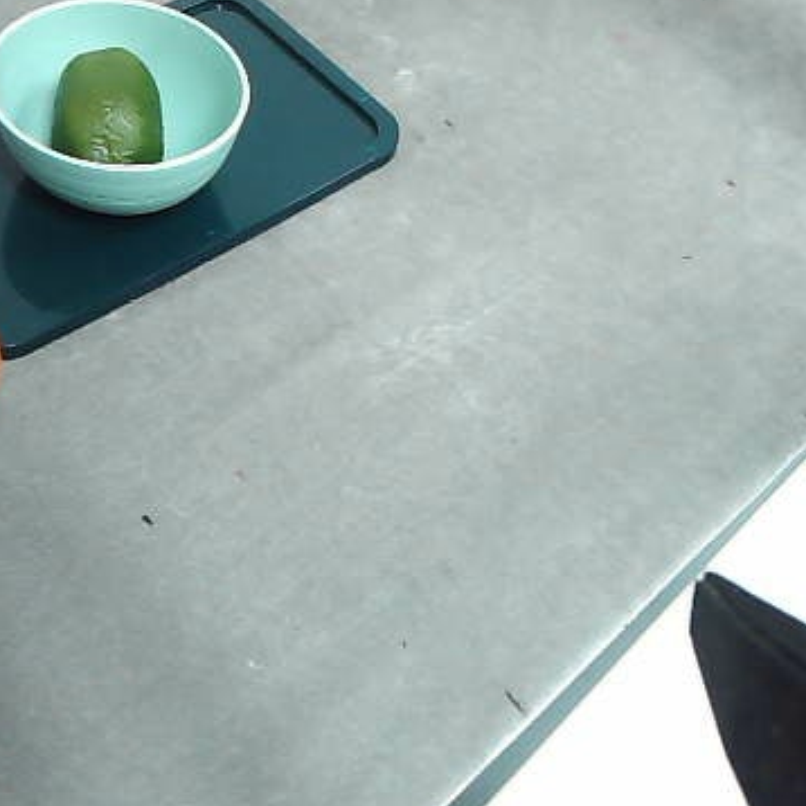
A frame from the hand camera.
1. Along the approach direction, how far must the gripper still advance to reach the bowl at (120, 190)? Measure in mm.
360 millimeters or so.
2. what's the side-to-side gap from the fingers to the bowl
Measure in mm.
Best guess: 93 millimeters to the left.
